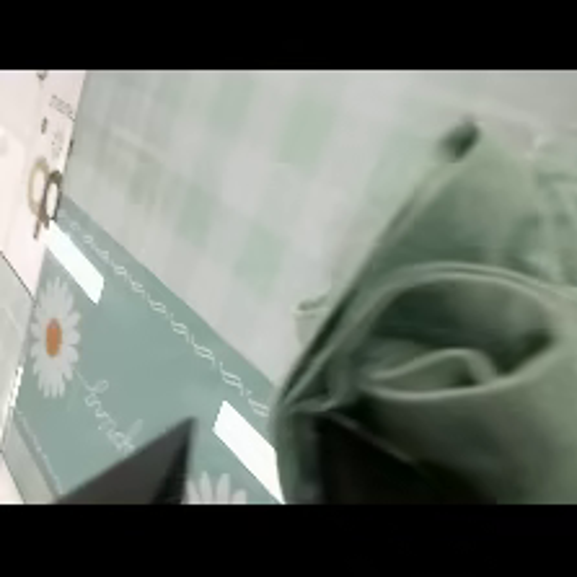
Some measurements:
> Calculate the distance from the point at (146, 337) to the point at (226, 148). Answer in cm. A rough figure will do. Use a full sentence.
A string stretched from the point at (146, 337) to the point at (226, 148) would measure 16 cm.
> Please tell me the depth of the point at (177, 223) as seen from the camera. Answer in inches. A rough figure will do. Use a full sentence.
Relative to the camera, the point at (177, 223) sits at a depth of 17 in.
